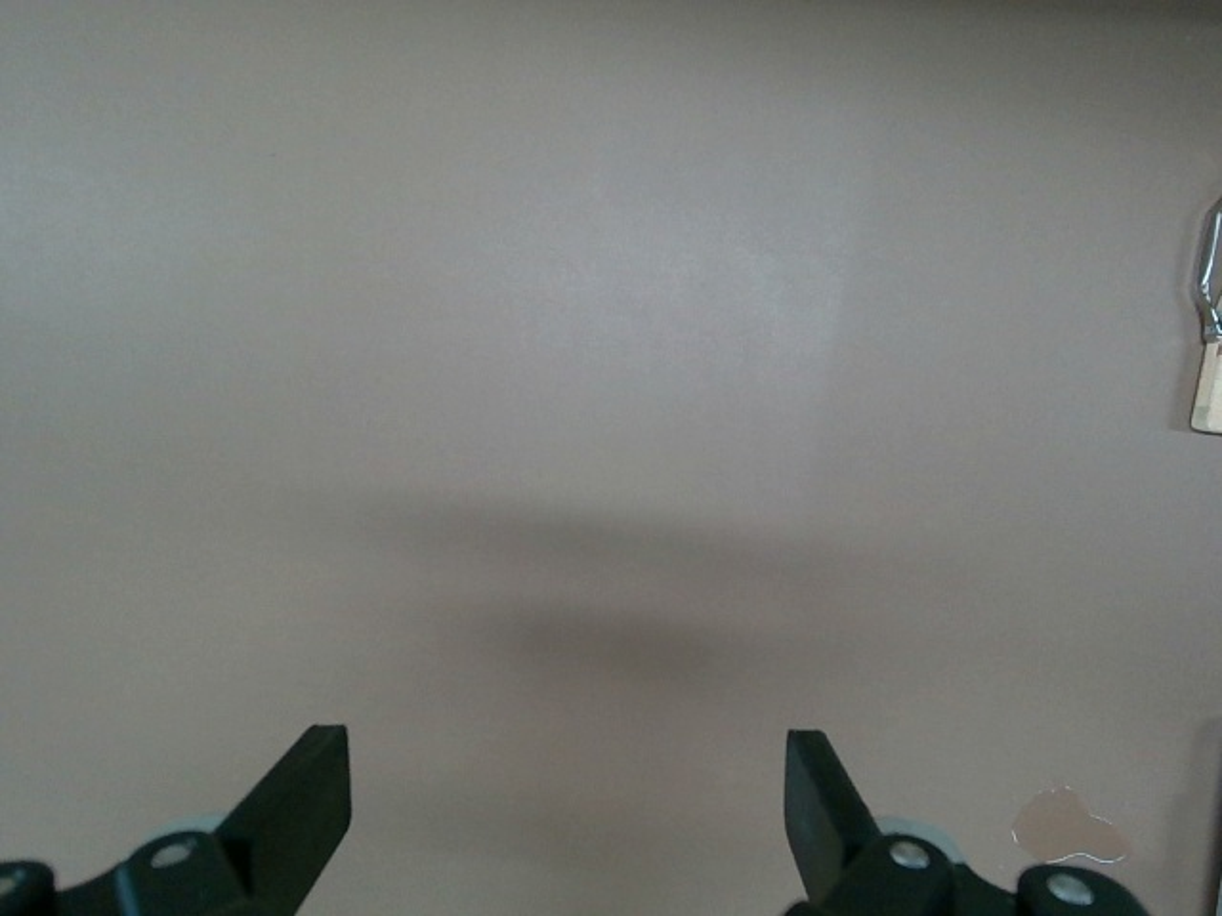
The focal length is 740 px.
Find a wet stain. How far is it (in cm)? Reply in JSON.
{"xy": [1058, 829], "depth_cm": 54.0}
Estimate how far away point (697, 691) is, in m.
0.537
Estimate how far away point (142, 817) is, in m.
0.564
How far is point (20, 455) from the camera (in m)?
0.537
